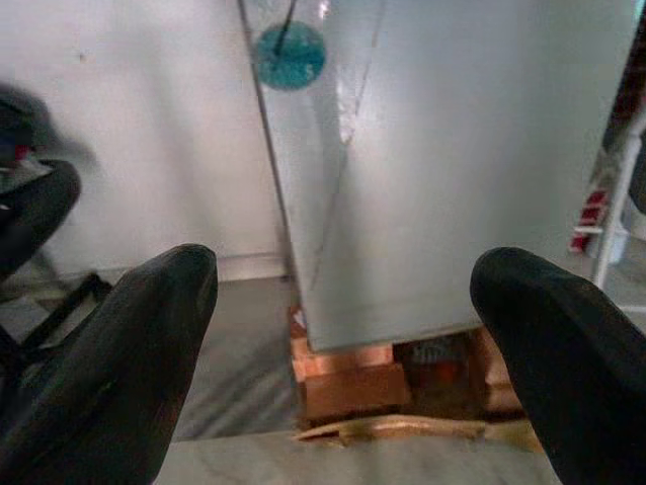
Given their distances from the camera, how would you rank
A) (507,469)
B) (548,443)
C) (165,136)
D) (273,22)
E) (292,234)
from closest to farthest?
(548,443) < (273,22) < (292,234) < (507,469) < (165,136)

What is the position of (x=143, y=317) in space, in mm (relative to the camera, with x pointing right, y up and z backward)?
(-29, -12, -67)

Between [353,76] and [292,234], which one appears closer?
[353,76]

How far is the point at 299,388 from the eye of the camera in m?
0.858

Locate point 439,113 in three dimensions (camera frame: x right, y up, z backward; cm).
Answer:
(13.9, 15.3, -49.3)

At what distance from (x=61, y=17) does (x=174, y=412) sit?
1000mm

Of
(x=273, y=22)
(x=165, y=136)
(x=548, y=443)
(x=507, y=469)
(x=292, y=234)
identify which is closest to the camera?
(x=548, y=443)

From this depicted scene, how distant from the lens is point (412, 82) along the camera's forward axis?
1.529 ft

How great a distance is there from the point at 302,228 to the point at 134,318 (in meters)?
0.494

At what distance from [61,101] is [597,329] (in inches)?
42.97

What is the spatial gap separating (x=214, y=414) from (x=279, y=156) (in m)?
0.639

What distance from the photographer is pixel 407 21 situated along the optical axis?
1.400ft

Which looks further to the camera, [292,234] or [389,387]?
[389,387]

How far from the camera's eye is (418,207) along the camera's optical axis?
56.5 cm

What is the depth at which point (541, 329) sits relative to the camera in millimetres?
75

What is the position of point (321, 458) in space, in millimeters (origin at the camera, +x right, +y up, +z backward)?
(-3, -417, -798)

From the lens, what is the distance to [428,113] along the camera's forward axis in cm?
49.1

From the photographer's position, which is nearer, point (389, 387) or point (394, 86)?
point (394, 86)

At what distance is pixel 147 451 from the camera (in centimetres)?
6.9

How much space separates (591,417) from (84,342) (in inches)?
3.07

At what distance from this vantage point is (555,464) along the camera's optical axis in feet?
0.244

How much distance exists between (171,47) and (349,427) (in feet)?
2.749

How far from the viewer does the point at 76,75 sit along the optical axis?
2.874ft
